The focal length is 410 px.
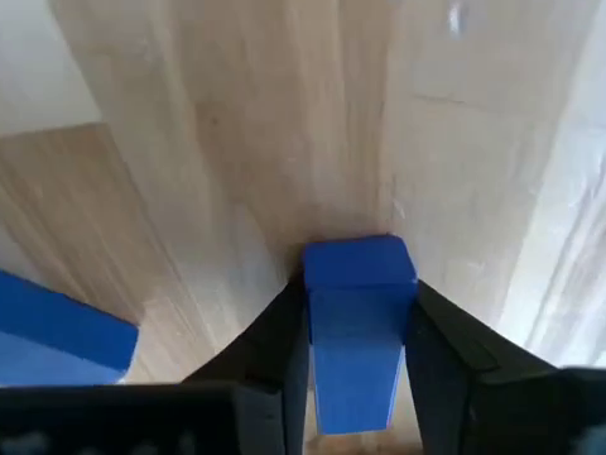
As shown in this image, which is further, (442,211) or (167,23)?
(442,211)

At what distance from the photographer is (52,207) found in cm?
8.8

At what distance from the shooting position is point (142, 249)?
98mm

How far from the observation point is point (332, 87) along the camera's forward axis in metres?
0.076

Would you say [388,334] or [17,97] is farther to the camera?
[388,334]

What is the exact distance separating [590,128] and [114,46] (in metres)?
0.095

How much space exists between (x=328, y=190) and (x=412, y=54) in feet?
0.106

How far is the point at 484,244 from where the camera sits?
10.6 cm

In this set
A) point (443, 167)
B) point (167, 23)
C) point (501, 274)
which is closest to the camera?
point (167, 23)

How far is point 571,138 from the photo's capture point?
8.7 centimetres

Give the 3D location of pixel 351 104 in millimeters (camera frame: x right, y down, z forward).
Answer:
(9, -24, 79)

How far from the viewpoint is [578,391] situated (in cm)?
3.7

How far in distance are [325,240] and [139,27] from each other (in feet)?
0.194

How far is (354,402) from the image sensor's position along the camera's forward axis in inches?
4.50

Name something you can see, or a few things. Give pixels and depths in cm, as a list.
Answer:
- wooden table (217, 114): 7.8 cm
- purple block (357, 315): 9.1 cm

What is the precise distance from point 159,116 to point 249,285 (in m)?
0.049

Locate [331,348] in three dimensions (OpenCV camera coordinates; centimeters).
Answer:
(0.7, 2.9, 9.8)

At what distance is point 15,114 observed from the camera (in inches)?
2.96
